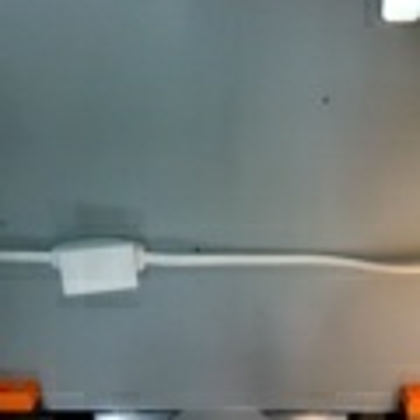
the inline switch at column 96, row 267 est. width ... 3.3 centimetres
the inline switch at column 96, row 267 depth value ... 32.3 centimetres
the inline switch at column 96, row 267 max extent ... 5.0 centimetres
